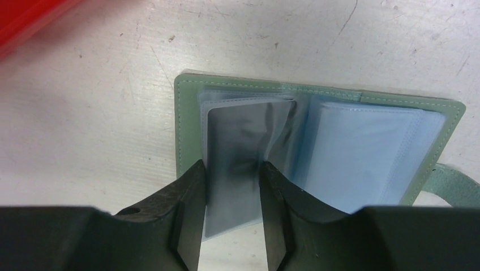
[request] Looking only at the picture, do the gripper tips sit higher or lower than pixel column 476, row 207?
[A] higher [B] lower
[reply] A
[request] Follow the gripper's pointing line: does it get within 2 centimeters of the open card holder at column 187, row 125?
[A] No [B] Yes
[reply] A
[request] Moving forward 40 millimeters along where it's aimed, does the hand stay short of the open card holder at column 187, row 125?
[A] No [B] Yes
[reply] A
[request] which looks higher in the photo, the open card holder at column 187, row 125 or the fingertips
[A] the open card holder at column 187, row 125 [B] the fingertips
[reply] A
